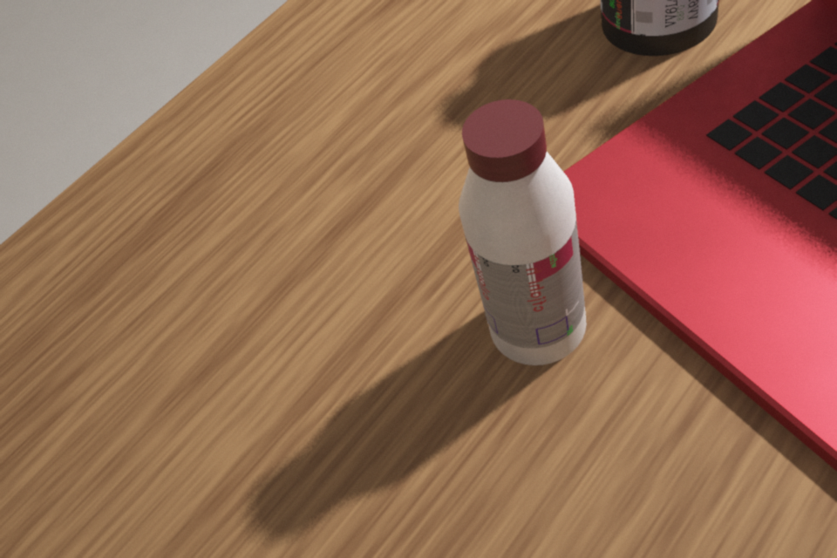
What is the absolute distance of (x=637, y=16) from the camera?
492 millimetres

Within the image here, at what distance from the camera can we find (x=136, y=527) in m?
0.395

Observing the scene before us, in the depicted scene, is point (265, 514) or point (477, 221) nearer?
point (477, 221)

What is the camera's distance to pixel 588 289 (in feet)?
1.382

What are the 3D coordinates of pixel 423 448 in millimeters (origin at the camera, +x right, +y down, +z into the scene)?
(2, 77, 389)

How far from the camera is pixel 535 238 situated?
0.330m

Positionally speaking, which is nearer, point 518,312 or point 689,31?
point 518,312

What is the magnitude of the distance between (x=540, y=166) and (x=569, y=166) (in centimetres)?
14.3

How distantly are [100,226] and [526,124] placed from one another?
1.031 feet

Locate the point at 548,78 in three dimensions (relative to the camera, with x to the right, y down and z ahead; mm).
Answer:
(78, -120, 518)

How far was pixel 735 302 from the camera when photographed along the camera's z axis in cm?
38.6

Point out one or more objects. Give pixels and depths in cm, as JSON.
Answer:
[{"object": "bottle", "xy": [521, 234], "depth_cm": 32.9}]

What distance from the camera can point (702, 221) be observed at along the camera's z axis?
1.366ft

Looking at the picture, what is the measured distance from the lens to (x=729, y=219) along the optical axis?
41.4 centimetres

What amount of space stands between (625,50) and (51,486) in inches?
15.66

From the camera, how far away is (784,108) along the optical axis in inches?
17.61

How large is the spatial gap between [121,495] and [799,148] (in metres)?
0.371

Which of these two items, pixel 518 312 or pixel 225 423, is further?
pixel 225 423
